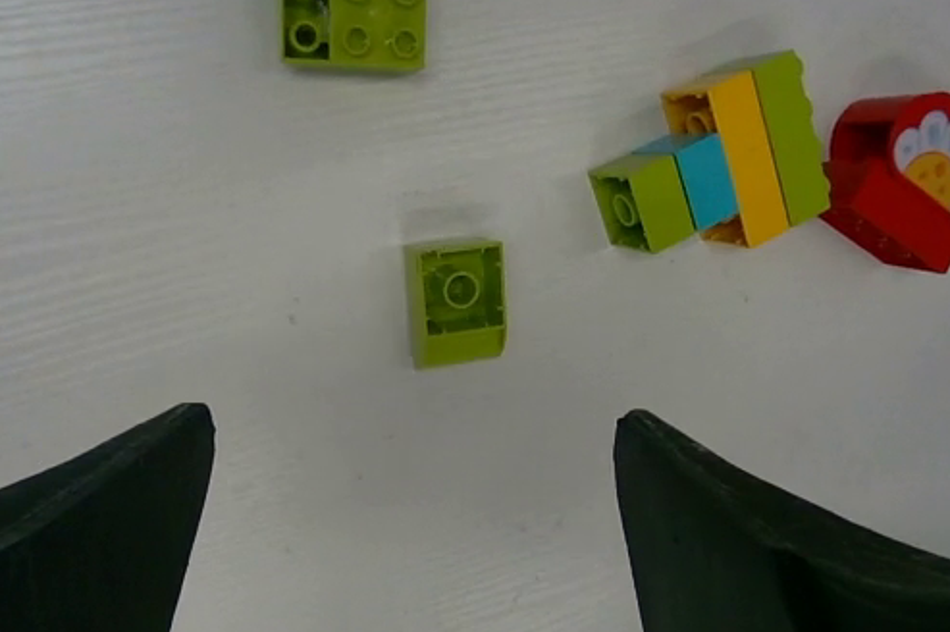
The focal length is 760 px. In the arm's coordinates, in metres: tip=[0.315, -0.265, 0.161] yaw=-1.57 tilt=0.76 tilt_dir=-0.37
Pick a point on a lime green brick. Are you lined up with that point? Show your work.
Lime green brick: at (351, 16)
Spot straight below the gripper: (299, 320)
Offset right in the image ≈ 0.015 m
Offset up in the image ≈ 0.100 m
Image right, in the arm's axes = (cos(yaw), sin(yaw)) = (cos(-1.57), sin(-1.57)) = (0.001, -1.000)
Image up, in the arm's axes = (-sin(yaw), cos(yaw)) = (1.000, 0.001)
Move = offset right × image right + offset up × image up = 0.015 × (0.001, -1.000) + 0.100 × (1.000, 0.001) = (0.100, -0.015) m
Target = tip + move = (0.315, -0.265) + (0.100, -0.015) = (0.415, -0.280) m
Length of the move = √(0.100² + (-0.015)²) = 0.101 m
Lined up (within 0.02 m)? 0.101 ≥ 0.02, so no
